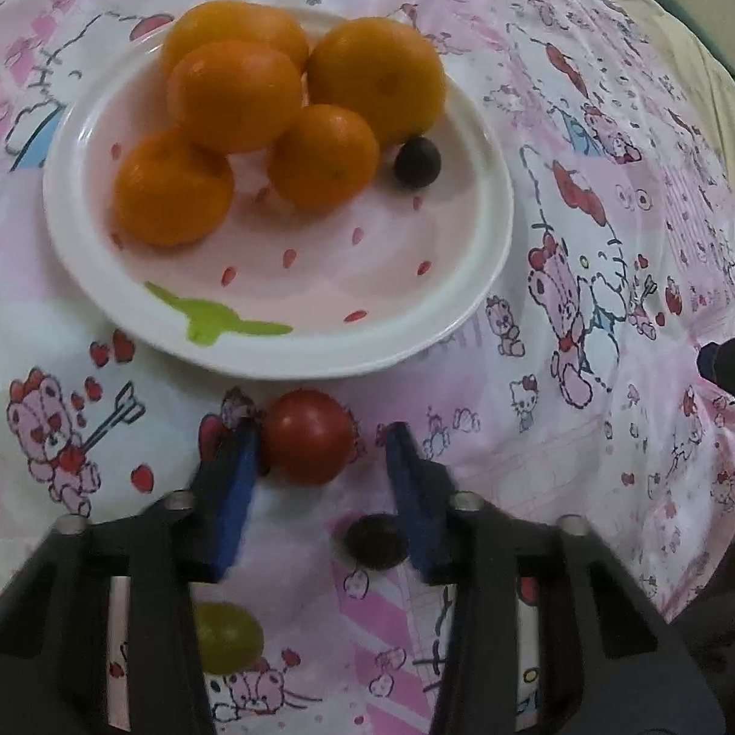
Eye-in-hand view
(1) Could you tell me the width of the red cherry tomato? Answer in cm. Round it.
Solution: about 3 centimetres
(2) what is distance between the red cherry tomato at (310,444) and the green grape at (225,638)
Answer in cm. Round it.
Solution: about 7 centimetres
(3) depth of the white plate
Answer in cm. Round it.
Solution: about 13 centimetres
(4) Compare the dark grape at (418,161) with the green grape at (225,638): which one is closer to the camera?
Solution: the green grape
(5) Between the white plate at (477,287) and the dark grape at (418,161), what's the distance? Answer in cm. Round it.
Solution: about 6 centimetres
